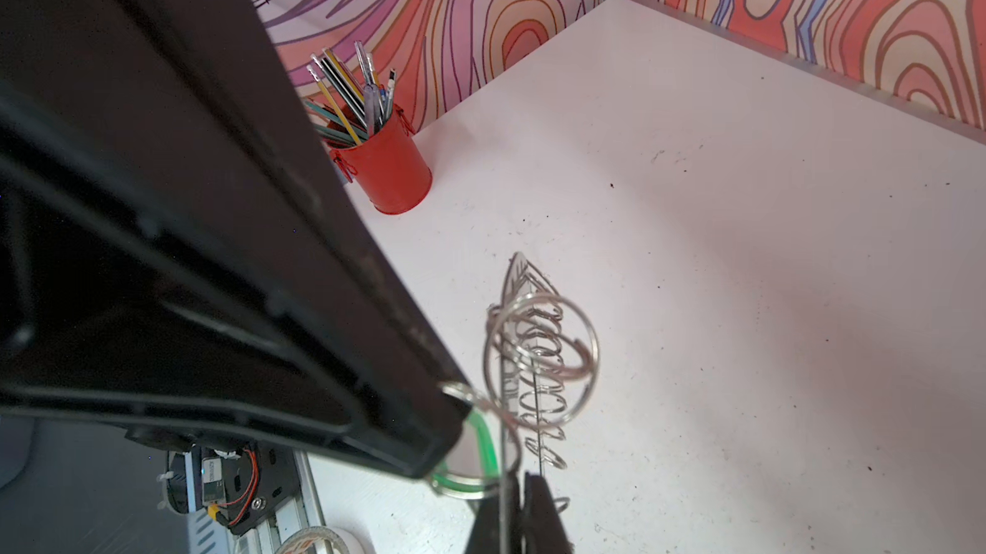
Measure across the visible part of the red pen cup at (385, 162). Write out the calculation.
True span ≈ 10.4 cm
Opposite edges: (369, 138), (414, 206)
Apparent span = √((414 − 369)² + (206 − 138)²) = 82 px
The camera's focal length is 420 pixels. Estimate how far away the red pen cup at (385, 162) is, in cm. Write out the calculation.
Distance = focal length × true span / apparent span = 420 × 10.4 / 82 = 53.3 cm
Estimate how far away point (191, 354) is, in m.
0.071
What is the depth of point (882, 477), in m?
0.298
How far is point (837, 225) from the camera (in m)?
0.403
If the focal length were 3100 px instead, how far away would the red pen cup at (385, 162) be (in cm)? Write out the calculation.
Distance = focal length × true span / apparent span = 3100 × 10.4 / 82 = 393.2 cm
